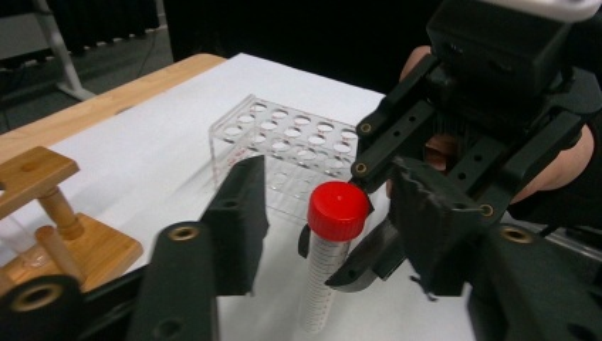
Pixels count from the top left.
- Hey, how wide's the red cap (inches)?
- 0.8 inches
